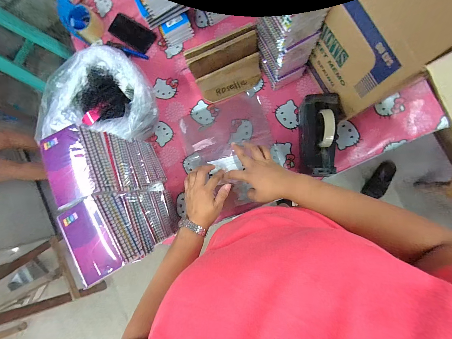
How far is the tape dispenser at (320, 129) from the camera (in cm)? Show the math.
Edge pixels: (320, 93), (320, 176)
True span ~ 21.3 cm
Span in the image = 176 - 93 = 83 px
Focal length ~ 200 px
Distance = focal length * true span / span in the image = 200 * 21.3 / 83 = 51.3 cm
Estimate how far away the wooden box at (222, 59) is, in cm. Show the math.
Edge pixels: (188, 68), (257, 38)
True span ~ 21.0 cm
Span in the image = sqrt((257 - 188)**2 + (68 - 38)**2) = 75 px
Distance = focal length * true span / span in the image = 200 * 21.0 / 75 = 56.0 cm
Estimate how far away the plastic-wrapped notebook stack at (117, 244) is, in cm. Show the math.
Edge pixels: (68, 250), (171, 199)
True span ~ 27.1 cm
Span in the image = sqrt((171 - 68)**2 + (250 - 199)**2) = 115 px
Distance = focal length * true span / span in the image = 200 * 27.1 / 115 = 47.1 cm
